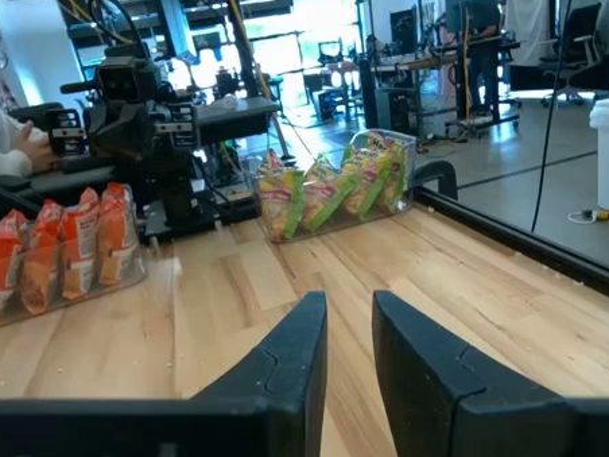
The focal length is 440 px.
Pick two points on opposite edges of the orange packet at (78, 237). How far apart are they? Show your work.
True size ≈ 15.2 cm
Opposite edges: (74, 299), (82, 192)
Size in the image = √((82 - 74)² + (299 - 192)²) = 107 px
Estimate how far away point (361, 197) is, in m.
0.65
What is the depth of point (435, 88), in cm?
476.0
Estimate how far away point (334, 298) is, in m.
0.47
